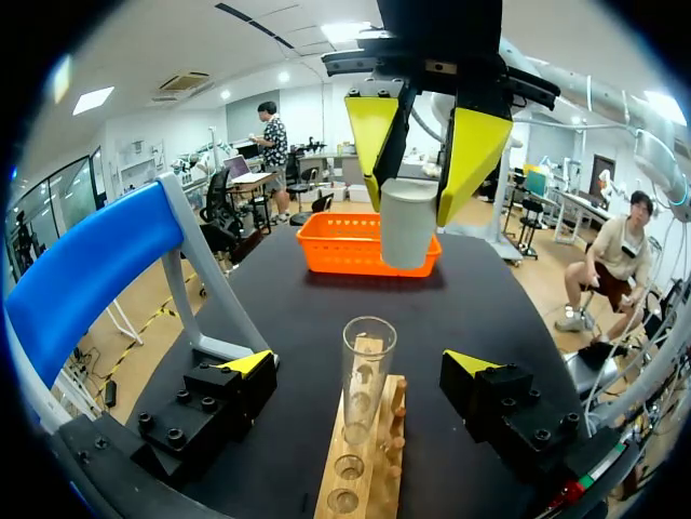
How far is it from the spot at pixel column 459, row 370 over to the spot at pixel column 205, row 362?
(A) 36 centimetres (B) 62 centimetres
A
Figure out the depth difference between the spot at pixel column 205, row 362 and the closer spot at pixel column 484, row 103
(A) 28 centimetres (B) 20 centimetres (C) 39 centimetres (D) 55 centimetres
B
From the camera, how far is the spot at pixel column 281, row 306?
(A) 40 centimetres (B) 69 centimetres (C) 117 centimetres
A
Is the spot at pixel column 459, row 370 at a shallower depth than the spot at pixel column 540, row 238?
(A) Yes (B) No
A
Given 500 centimetres, is the spot at pixel column 529, row 248 nearer the camera than that?
(A) No (B) Yes
B
How far off is the spot at pixel column 299, row 394 from whoever took this picture?
(A) 8 centimetres (B) 14 centimetres (C) 26 centimetres
C
Compute the norm of the vector from the spot at pixel column 529, row 248 to the spot at pixel column 299, row 394.
(A) 141 centimetres (B) 277 centimetres
B
